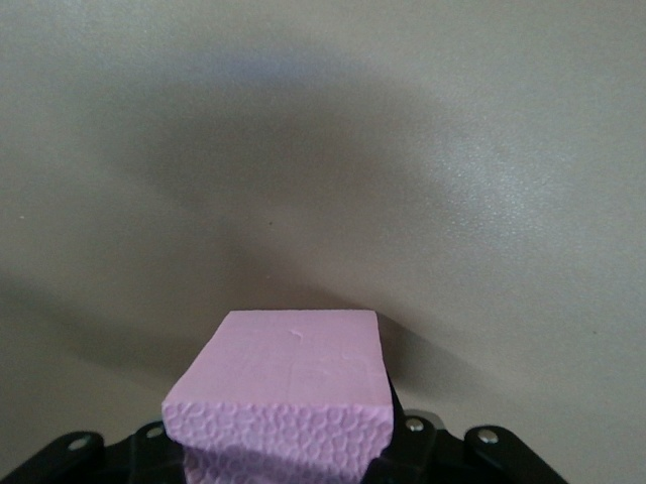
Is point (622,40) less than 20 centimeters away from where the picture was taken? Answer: Yep.
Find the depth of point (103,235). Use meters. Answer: Approximately 0.160 meters.
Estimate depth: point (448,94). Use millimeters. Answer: Close to 135 millimeters.
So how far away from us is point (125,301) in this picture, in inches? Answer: It's 6.5 inches away.
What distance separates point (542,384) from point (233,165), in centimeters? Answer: Around 15.0 centimeters.
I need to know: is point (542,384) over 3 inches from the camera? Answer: Yep.
